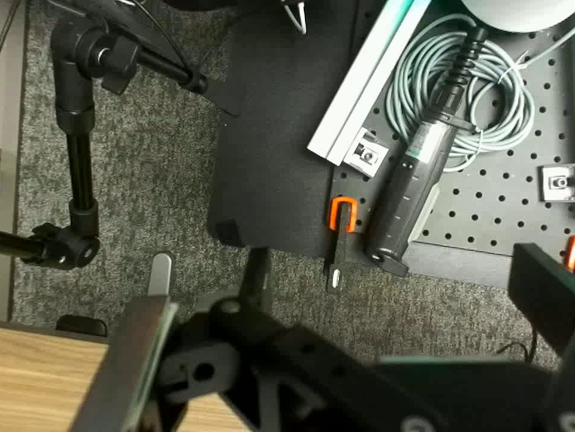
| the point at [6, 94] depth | 1375 millimeters |
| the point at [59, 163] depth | 1402 millimeters |
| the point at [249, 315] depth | 110 millimeters |
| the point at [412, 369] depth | 90 millimeters |
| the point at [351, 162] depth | 483 millimeters |
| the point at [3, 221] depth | 1413 millimeters |
